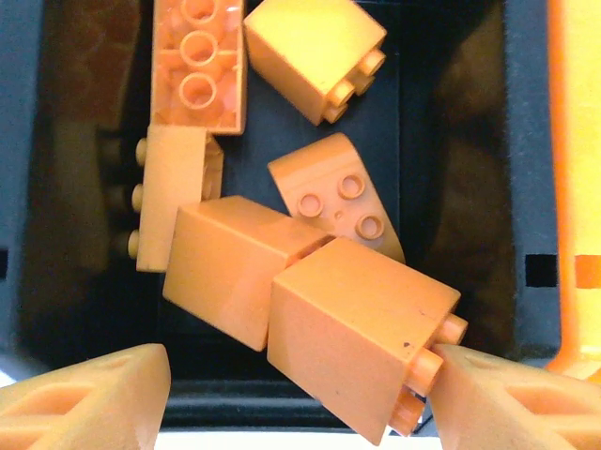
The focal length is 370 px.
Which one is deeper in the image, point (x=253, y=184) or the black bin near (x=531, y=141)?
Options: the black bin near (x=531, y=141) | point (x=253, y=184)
point (x=253, y=184)
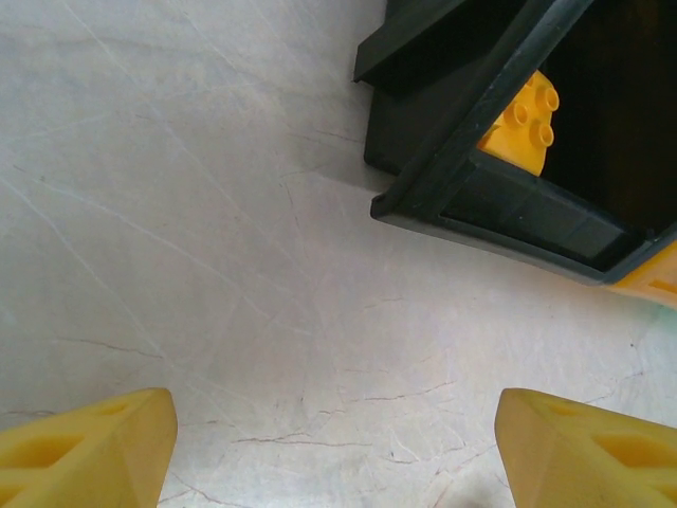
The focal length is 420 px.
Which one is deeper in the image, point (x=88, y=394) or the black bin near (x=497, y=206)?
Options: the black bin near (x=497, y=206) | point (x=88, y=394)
the black bin near (x=497, y=206)
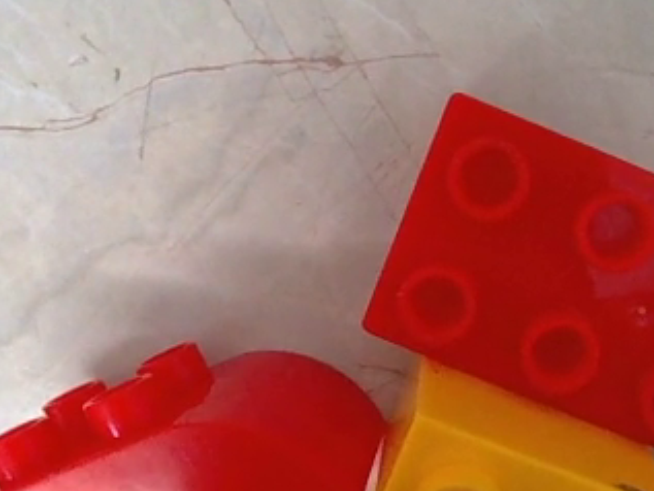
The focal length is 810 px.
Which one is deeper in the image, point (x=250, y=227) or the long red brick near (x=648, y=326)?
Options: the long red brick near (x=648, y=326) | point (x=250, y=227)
point (x=250, y=227)
